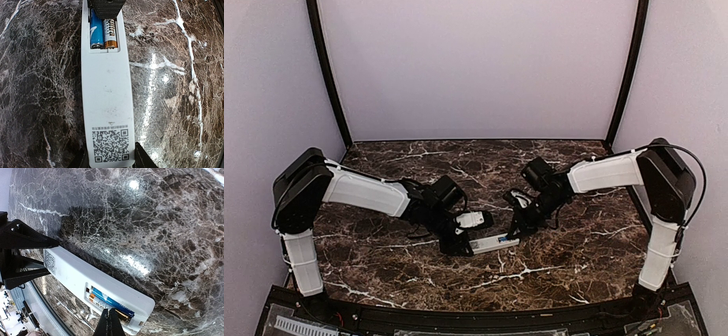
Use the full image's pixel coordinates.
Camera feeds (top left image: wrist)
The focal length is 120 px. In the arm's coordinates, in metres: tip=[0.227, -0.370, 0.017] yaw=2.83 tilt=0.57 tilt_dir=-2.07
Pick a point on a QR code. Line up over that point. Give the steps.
QR code: pixel (110, 145)
Going straight down, the gripper lands at: (111, 148)
Error right in the image ≈ -0.003 m
Error up in the image ≈ 0.009 m
Image right, in the arm's axes = (cos(yaw), sin(yaw)) = (cos(2.83), sin(2.83)) = (-0.952, 0.307)
Image up, in the arm's axes = (-sin(yaw), cos(yaw)) = (-0.307, -0.952)
Move = error right · image right + error up · image up = -0.003 · (-0.952, 0.307) + 0.009 · (-0.307, -0.952) = (0.000, -0.009) m
Target = tip + move = (0.227, -0.370) + (0.000, -0.009) = (0.227, -0.379) m
Length of the move = √(0.000² + (-0.009)²) = 0.009 m
Already lined up (within 0.02 m)? 0.009 < 0.02, so yes
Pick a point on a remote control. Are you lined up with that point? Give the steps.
Remote control: pixel (107, 98)
Going straight down, the gripper lands at: (111, 148)
Error right in the image ≈ -0.005 m
Error up in the image ≈ 0.042 m
Image right, in the arm's axes = (cos(yaw), sin(yaw)) = (cos(2.83), sin(2.83)) = (-0.952, 0.307)
Image up, in the arm's axes = (-sin(yaw), cos(yaw)) = (-0.307, -0.952)
Move = error right · image right + error up · image up = -0.005 · (-0.952, 0.307) + 0.042 · (-0.307, -0.952) = (-0.008, -0.042) m
Target = tip + move = (0.227, -0.370) + (-0.008, -0.042) = (0.219, -0.412) m
Length of the move = √((-0.008)² + (-0.042)²) = 0.043 m
Lined up (within 0.02 m)? 0.043 ≥ 0.02, so no
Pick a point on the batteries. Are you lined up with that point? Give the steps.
Batteries: pixel (95, 31)
Going straight down, the gripper lands at: (111, 148)
Error right in the image ≈ -0.013 m
Error up in the image ≈ 0.093 m
Image right, in the arm's axes = (cos(yaw), sin(yaw)) = (cos(2.83), sin(2.83)) = (-0.952, 0.307)
Image up, in the arm's axes = (-sin(yaw), cos(yaw)) = (-0.307, -0.952)
Move = error right · image right + error up · image up = -0.013 · (-0.952, 0.307) + 0.093 · (-0.307, -0.952) = (-0.016, -0.093) m
Target = tip + move = (0.227, -0.370) + (-0.016, -0.093) = (0.211, -0.463) m
Length of the move = √((-0.016)² + (-0.093)²) = 0.094 m
Lined up (within 0.02 m)? 0.094 ≥ 0.02, so no
